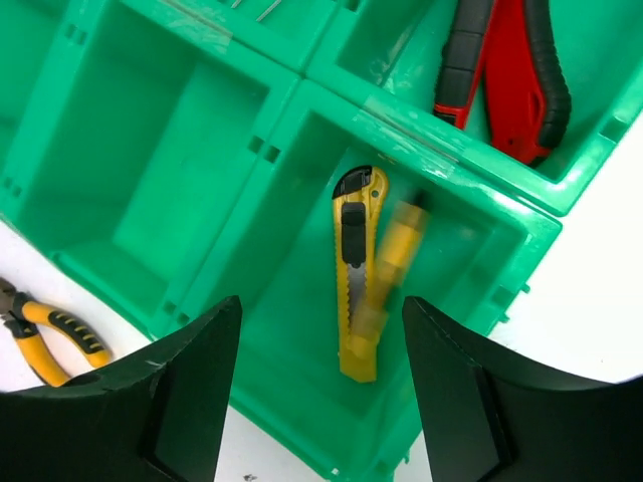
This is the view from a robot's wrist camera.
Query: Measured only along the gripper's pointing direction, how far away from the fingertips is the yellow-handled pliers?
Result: 8.0 centimeters
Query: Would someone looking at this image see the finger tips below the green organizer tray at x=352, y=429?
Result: No
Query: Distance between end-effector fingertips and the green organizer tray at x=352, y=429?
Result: 12.1 centimeters
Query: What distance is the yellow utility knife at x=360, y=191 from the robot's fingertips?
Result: 9.8 centimeters
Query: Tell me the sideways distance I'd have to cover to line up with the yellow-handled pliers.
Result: Left 23.1 centimeters
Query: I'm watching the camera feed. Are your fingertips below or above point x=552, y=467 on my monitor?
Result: Above
